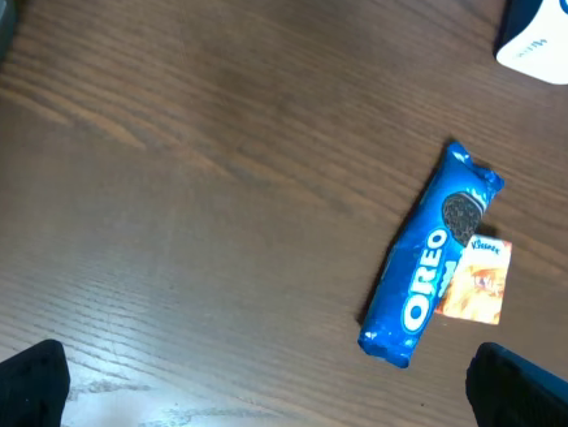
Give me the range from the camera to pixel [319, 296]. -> About 36.8 centimetres.
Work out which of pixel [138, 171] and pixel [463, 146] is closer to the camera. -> Pixel [138, 171].
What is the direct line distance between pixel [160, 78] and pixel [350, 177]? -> About 18.2 centimetres.
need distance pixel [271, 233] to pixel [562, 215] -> About 29.0 centimetres.
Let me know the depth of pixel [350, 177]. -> About 37.7 centimetres.
